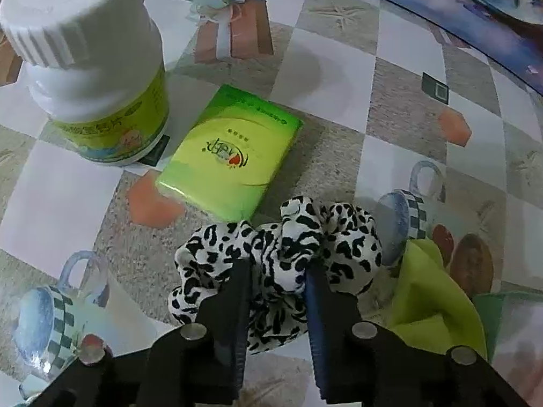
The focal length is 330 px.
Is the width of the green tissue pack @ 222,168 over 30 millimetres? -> Yes.
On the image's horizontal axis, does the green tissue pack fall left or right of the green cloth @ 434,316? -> left
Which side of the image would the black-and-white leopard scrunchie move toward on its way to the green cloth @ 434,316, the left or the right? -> right
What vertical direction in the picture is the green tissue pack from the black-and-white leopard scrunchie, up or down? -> up
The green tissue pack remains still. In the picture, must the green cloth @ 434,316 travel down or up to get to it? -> up
